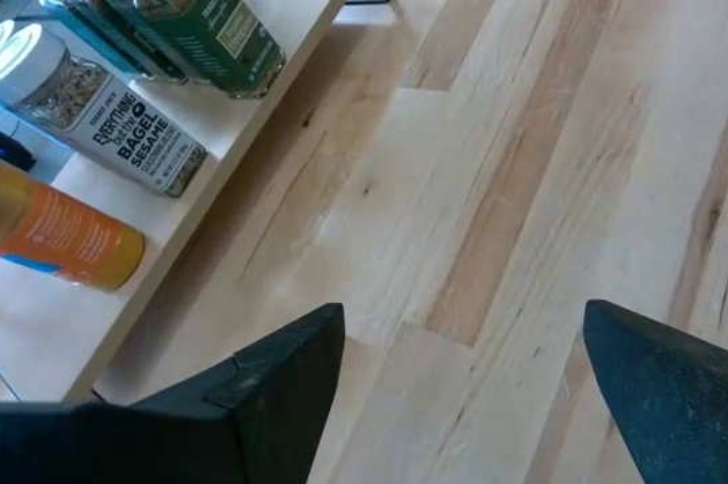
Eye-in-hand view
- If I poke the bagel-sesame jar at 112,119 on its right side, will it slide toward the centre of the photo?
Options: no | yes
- no
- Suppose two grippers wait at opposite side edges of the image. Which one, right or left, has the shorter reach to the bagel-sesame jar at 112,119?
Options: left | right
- left
